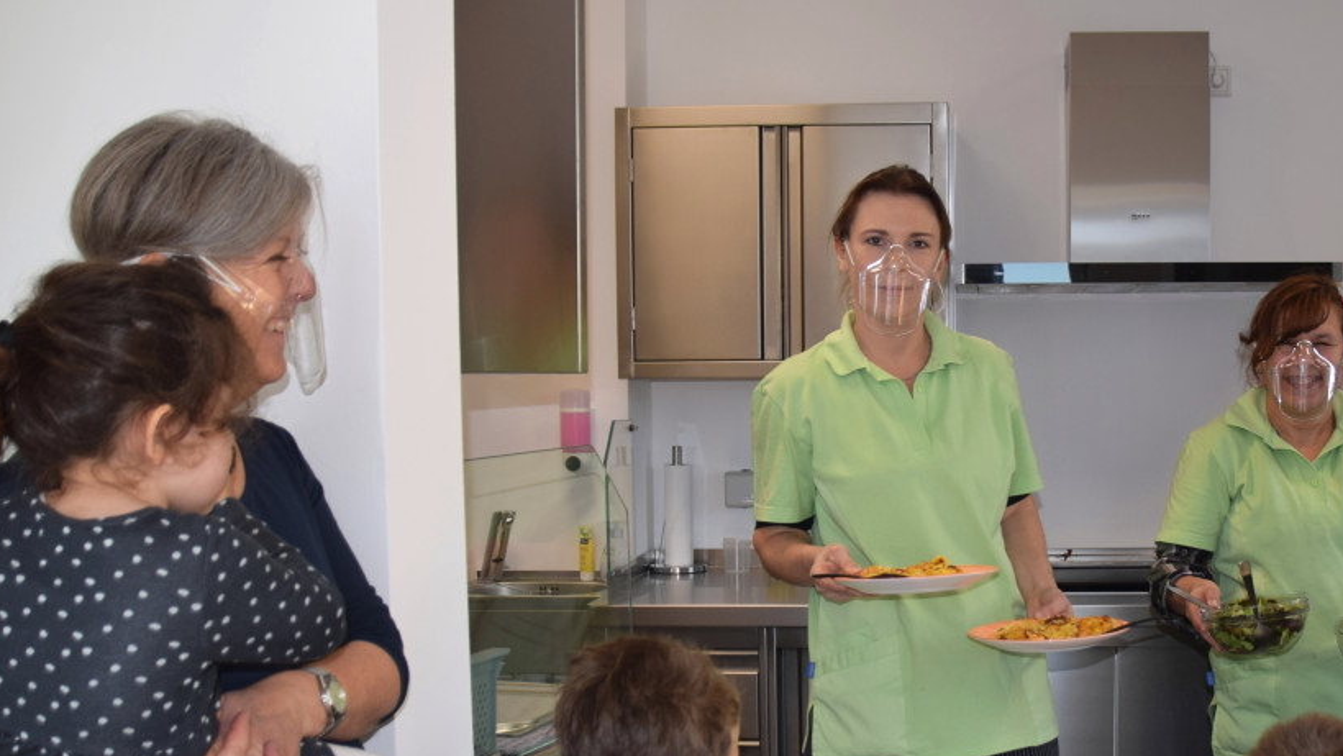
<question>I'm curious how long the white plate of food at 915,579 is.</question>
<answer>Approximately 0.26 meters</answer>
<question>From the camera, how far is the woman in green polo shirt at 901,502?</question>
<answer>Approximately 3.64 meters</answer>
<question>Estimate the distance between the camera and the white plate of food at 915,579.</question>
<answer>Approximately 3.34 meters</answer>
